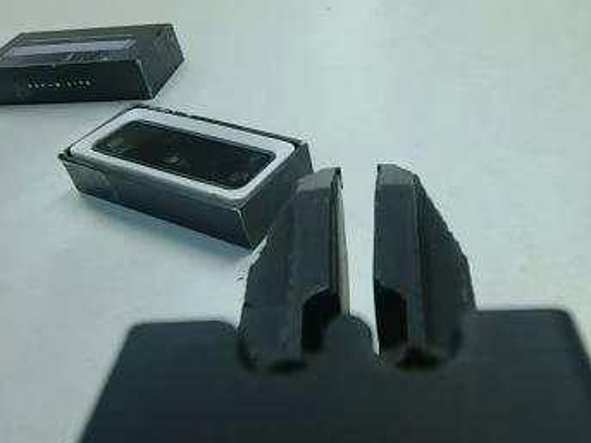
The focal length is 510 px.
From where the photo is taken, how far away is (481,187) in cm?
21.2

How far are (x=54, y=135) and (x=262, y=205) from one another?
16.8 centimetres

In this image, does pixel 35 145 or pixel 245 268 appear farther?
pixel 35 145

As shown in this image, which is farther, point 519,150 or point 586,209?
point 519,150

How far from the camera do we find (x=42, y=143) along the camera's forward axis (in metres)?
0.306

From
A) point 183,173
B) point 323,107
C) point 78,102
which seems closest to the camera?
point 183,173

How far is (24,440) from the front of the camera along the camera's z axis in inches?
6.60

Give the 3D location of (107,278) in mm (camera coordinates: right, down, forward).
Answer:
(-73, 22, 214)

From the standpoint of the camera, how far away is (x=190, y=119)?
0.251m

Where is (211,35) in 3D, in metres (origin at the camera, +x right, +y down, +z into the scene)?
(-0.062, -0.139, 0.387)

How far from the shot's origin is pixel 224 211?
0.202 m

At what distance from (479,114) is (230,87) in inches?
6.03

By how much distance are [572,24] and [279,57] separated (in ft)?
0.631

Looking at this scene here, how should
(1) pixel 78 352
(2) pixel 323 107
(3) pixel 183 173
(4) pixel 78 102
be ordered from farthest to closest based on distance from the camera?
1. (4) pixel 78 102
2. (2) pixel 323 107
3. (3) pixel 183 173
4. (1) pixel 78 352

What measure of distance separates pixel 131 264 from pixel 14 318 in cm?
4.4

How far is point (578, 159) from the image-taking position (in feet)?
0.699

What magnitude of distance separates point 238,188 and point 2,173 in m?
0.156

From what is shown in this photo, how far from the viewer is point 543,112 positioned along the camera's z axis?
0.243 m

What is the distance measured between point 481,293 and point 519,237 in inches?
1.27

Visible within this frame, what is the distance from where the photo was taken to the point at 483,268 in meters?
0.181

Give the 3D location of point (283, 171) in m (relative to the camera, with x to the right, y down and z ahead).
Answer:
(-0.005, -0.021, 0.213)

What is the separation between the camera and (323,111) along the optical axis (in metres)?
0.281

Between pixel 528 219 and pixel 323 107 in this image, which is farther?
pixel 323 107
